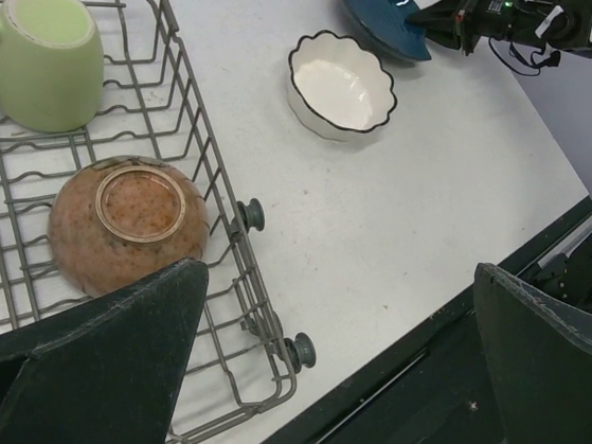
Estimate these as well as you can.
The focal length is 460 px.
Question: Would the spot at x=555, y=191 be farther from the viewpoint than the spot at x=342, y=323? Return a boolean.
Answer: true

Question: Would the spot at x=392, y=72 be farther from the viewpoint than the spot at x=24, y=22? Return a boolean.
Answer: true

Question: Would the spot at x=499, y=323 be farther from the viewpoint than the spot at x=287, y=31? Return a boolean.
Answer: false

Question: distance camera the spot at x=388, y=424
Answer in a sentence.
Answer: It's roughly 45.8 centimetres from the lens.

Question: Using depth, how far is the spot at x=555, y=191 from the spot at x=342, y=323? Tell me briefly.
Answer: Around 44.3 centimetres, point to point.

